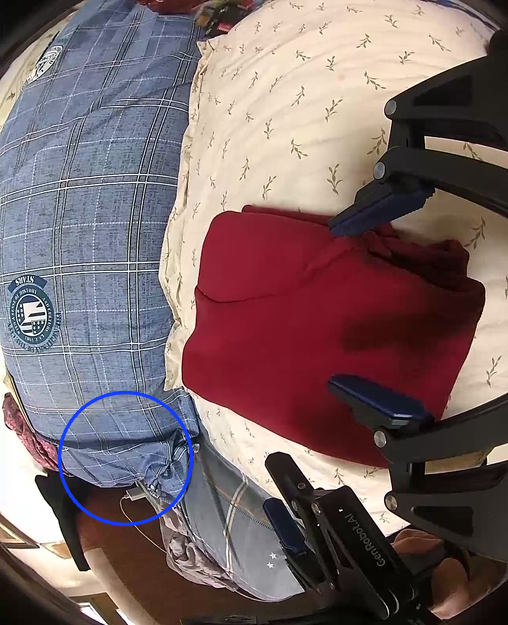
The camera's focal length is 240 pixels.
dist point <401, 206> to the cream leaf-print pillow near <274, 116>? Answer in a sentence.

The Euclidean distance from point <401, 206> to the cream leaf-print pillow near <274, 116> measures 214 mm.

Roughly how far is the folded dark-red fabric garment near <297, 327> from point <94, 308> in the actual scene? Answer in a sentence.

Point <94, 308> lies at a distance from the folded dark-red fabric garment near <297, 327> of about 398 mm.

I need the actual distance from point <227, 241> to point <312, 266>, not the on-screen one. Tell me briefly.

The straight-line distance between point <227, 241> and point <312, 266> is 82 mm.

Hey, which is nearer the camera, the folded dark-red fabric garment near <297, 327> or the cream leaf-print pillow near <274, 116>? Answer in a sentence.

For the folded dark-red fabric garment near <297, 327> versus the cream leaf-print pillow near <274, 116>, closer to the camera is the folded dark-red fabric garment.

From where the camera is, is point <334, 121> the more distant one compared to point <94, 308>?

no

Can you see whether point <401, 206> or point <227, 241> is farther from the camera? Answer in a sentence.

Between point <227, 241> and point <401, 206>, the one that lies farther from the camera is point <227, 241>.

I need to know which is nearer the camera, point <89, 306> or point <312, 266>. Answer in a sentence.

Checking point <89, 306> against point <312, 266>, the one with less depth is point <312, 266>.

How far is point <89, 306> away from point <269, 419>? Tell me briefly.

The estimated distance from point <269, 419> to point <89, 306> is 385 mm.

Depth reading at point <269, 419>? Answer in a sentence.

In this image, the depth of point <269, 419> is roughly 211 mm.

